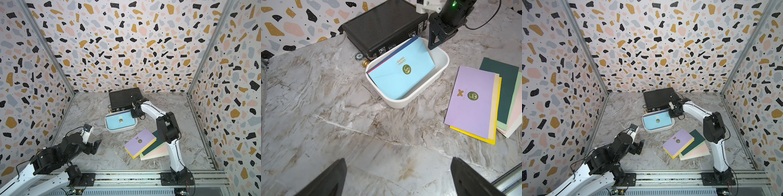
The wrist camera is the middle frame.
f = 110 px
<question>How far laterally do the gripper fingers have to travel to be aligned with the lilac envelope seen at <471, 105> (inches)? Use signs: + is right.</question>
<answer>9</answer>
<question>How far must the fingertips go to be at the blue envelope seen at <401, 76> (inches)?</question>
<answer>10</answer>
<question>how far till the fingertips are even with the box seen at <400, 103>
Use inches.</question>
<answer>8</answer>
